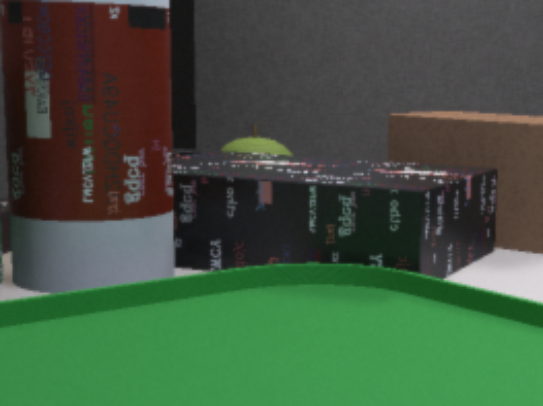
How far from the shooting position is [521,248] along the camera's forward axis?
2.396 feet

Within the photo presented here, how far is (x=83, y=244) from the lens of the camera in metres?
0.606

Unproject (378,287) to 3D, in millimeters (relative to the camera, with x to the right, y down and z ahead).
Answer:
(60, 48, 603)

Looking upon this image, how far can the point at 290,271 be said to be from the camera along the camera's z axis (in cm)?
61.2

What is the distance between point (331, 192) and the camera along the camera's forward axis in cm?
62.3

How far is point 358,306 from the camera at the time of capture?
0.561 meters

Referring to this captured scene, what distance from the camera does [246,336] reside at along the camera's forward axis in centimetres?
50.3

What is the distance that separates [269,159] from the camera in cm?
76.3

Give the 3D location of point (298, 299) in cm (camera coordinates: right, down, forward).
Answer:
(1.4, 5.2, 57.7)

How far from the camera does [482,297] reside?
1.775 feet

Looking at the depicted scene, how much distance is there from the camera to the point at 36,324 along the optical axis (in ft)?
1.748

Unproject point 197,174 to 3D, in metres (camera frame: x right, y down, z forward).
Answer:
(-0.043, -0.017, 0.669)
